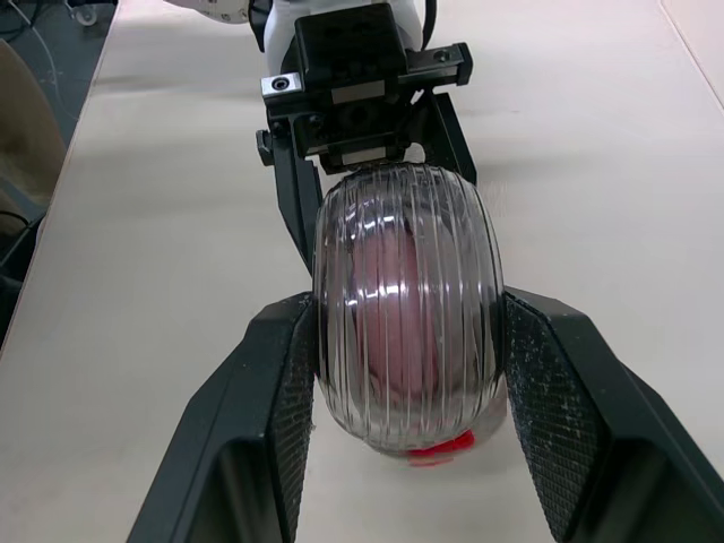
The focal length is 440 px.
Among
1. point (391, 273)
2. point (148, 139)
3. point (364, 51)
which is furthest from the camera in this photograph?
point (148, 139)

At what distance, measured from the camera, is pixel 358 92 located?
0.151m

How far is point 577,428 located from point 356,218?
61 millimetres

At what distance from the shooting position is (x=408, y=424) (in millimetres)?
94

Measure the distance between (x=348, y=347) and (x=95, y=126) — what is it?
267 millimetres

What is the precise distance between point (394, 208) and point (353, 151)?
8.8 cm

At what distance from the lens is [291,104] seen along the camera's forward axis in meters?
0.154

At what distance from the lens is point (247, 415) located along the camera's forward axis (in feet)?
0.203

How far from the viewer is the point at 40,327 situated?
0.704 feet

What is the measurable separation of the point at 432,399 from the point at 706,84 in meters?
0.296

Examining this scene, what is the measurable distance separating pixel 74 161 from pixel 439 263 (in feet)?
0.860

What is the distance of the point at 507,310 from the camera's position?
95 mm

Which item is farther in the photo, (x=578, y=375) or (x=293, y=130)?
(x=293, y=130)

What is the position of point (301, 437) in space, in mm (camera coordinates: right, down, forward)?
(-11, 30, 80)

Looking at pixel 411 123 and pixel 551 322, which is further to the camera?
pixel 411 123

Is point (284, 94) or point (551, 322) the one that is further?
point (284, 94)

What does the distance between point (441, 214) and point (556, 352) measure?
0.137 ft

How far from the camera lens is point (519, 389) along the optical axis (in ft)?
0.288

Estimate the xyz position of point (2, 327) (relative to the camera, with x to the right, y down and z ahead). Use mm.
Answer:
(-191, 29, 229)

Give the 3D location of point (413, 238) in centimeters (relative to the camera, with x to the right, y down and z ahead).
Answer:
(1.1, -0.7, 9.5)

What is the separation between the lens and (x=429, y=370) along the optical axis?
0.090m

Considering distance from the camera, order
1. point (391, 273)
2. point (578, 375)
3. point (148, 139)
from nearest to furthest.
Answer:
point (578, 375) → point (391, 273) → point (148, 139)

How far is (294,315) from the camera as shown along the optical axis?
0.279ft
